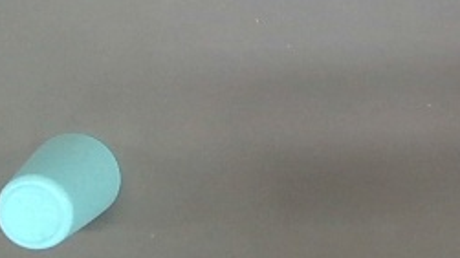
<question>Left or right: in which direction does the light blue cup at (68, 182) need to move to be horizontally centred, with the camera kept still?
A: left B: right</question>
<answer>B</answer>
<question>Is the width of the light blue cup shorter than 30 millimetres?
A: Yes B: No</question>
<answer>B</answer>
